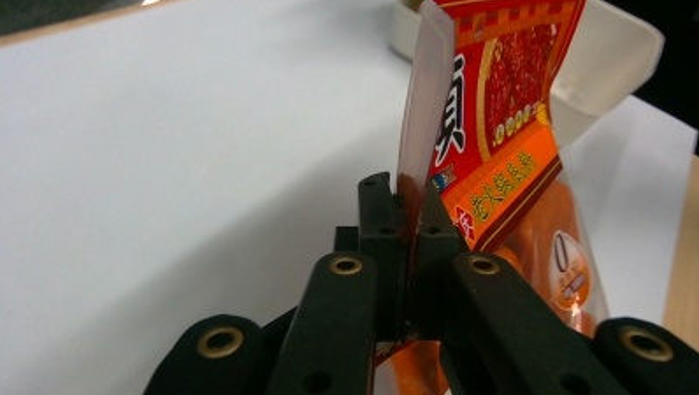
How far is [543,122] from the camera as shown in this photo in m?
0.18

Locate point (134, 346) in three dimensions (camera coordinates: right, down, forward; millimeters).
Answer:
(-106, 74, 189)

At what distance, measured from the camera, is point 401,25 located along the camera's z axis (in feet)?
1.22

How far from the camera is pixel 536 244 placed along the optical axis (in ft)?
0.53

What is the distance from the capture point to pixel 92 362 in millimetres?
182

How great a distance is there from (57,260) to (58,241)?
12mm

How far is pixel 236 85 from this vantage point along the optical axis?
321 millimetres

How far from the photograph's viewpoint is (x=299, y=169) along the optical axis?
28.0 cm

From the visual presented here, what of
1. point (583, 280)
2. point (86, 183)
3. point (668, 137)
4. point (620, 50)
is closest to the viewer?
point (583, 280)

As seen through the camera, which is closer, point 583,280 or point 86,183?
point 583,280

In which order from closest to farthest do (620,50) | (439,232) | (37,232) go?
(439,232) → (37,232) → (620,50)

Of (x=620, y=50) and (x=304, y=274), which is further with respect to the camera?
(x=620, y=50)

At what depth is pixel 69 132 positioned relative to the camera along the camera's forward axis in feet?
0.84

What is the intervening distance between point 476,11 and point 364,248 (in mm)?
71

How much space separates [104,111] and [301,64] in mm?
167

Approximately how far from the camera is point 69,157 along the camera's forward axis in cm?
24.6

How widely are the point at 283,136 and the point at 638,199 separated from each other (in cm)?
32.5

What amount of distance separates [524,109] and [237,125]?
207mm

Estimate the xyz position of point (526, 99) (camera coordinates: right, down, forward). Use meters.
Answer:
(0.077, -0.043, 0.163)

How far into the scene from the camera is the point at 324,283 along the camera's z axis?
0.224 feet

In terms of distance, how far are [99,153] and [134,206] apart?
0.05 m

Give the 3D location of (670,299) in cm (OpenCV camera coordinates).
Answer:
(24.3, 7.7, 28.2)

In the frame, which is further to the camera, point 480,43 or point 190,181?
point 190,181
